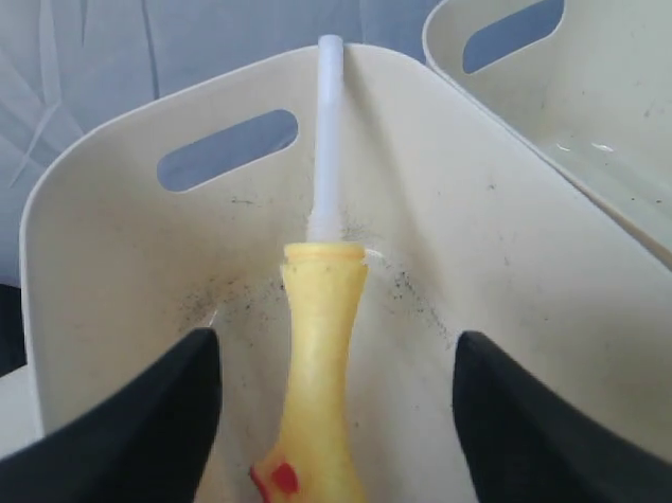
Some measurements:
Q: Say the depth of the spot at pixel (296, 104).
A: approx. 269 millimeters
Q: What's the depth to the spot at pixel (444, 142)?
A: approx. 235 millimeters
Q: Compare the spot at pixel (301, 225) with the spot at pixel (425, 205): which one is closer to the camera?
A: the spot at pixel (425, 205)
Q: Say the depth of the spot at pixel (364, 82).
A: approx. 257 millimeters
